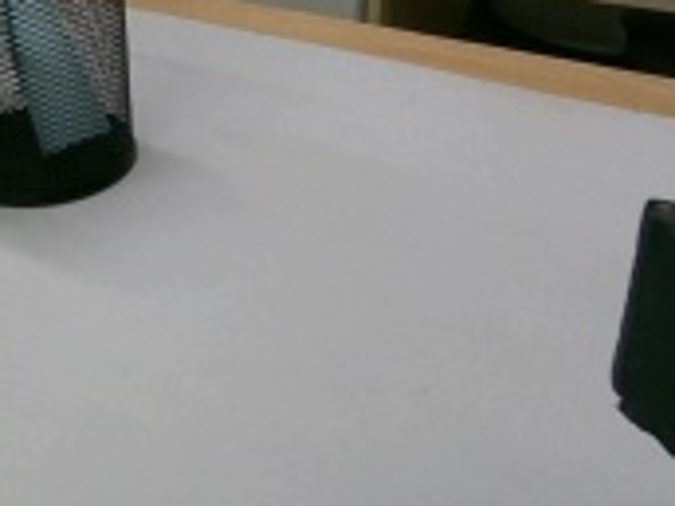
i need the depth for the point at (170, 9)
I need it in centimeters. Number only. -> 57.9
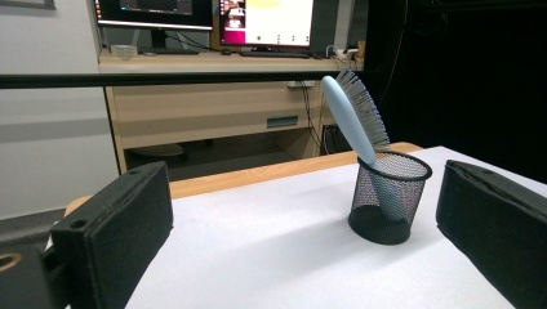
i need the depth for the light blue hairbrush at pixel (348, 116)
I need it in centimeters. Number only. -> 29.0
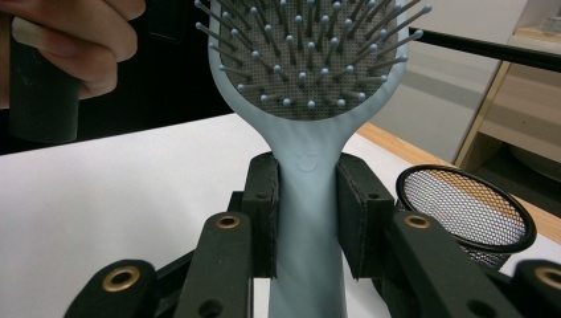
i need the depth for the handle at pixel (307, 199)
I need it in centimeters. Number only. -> 8.3
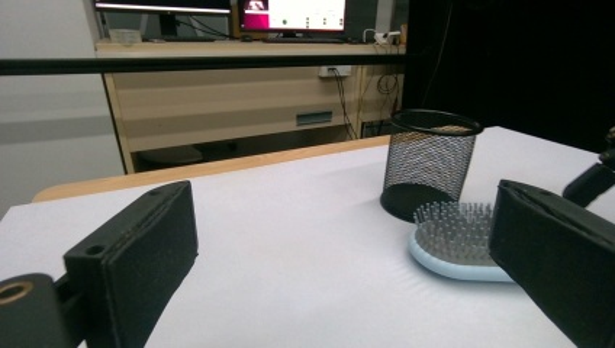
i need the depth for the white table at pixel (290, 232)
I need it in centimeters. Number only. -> 30.0
